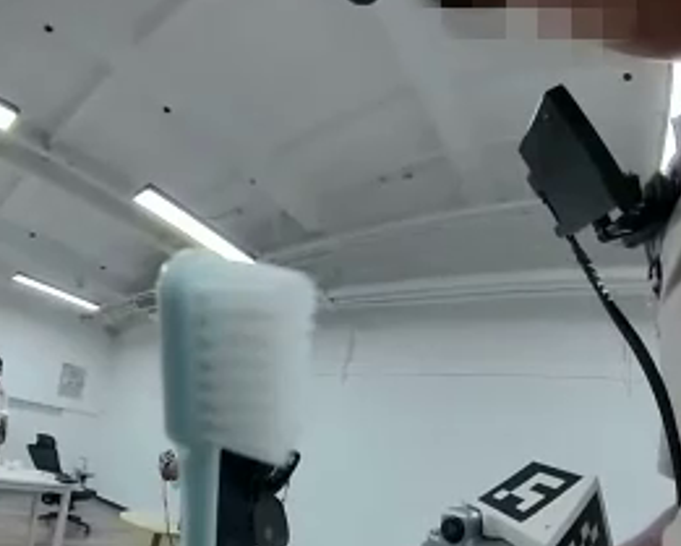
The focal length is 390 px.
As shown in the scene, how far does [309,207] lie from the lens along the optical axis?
4.331m

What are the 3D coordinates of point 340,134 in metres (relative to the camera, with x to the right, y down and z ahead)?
(0.033, -1.144, 3.526)

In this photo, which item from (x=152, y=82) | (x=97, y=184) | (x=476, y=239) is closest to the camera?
(x=152, y=82)

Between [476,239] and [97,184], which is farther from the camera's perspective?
[476,239]

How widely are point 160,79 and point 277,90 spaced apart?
867 millimetres

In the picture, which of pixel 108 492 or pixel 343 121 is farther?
pixel 108 492

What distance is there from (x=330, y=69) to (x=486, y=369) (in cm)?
267.7

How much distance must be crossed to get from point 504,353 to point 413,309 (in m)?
0.963

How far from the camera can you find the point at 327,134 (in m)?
3.525

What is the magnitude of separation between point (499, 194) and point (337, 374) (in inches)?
92.32

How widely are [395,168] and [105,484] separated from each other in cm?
579.2

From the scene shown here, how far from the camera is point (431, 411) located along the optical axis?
3.588m

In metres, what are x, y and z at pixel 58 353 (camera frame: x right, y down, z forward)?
(-4.404, 1.032, 5.141)

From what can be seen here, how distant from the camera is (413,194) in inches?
164.87

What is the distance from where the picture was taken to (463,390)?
141.17 inches

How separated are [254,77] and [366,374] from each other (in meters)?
2.781

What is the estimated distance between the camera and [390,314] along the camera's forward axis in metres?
4.219

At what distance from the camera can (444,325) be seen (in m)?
3.953

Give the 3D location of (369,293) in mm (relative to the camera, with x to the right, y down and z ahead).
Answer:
(257, 182, 3757)

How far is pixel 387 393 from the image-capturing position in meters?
3.818

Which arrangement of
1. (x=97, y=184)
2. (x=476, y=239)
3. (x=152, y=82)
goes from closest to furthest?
(x=152, y=82) < (x=97, y=184) < (x=476, y=239)

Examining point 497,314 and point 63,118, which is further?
point 497,314

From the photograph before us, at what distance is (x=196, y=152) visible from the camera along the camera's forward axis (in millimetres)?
3543
